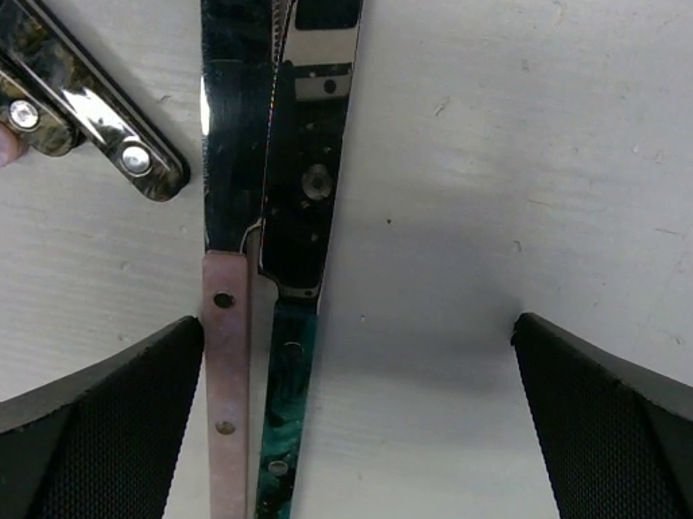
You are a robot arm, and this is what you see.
1. Would you need to add to the pink-handled knife at <231, 326>'s x-coordinate to reach the centre's x?
yes
2. In image coordinates where x increases rightward, what sign, positive or negative, does the horizontal displacement from the spoon handles at <72, 97> to the pink-handled knife at <231, 326> have?
positive
3. To push the teal-handled knife at <305, 178> toward the spoon handles at <72, 97>, which side of the teal-handled knife at <305, 178> does my hand go on, right or left, from the camera's view?
right
